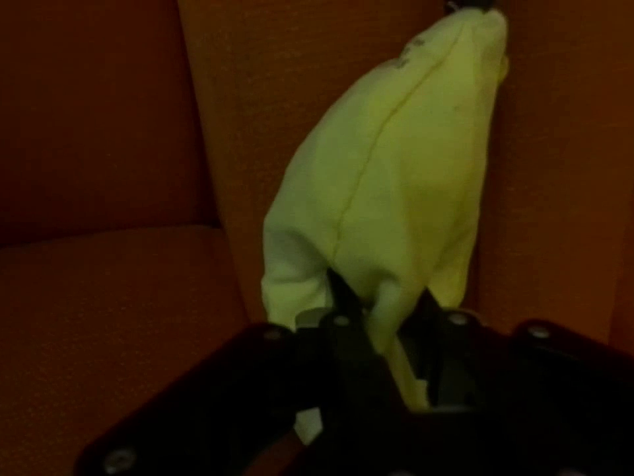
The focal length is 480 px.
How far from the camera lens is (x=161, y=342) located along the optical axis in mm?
247

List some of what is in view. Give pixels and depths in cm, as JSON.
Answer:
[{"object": "yellow case", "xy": [397, 165], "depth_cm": 13.2}]

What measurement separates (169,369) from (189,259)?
0.098 metres

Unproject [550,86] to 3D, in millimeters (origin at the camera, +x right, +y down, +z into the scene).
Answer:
(88, -58, 190)

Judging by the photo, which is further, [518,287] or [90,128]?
[90,128]

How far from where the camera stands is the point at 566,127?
0.655 ft

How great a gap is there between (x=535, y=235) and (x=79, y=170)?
29.6 cm

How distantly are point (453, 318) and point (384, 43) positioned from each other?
9.4 cm

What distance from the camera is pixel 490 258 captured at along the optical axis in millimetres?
217

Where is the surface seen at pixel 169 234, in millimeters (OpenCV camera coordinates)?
(-109, -3, 350)

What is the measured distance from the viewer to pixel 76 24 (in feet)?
0.996

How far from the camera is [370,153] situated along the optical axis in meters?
0.133

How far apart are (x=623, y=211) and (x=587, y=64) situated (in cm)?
7.5

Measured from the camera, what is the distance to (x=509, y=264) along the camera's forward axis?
0.720 feet

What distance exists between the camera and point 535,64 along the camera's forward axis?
18.5 centimetres

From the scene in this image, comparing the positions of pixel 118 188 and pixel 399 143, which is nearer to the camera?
pixel 399 143

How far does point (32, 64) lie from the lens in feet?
0.995

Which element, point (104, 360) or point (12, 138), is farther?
point (12, 138)
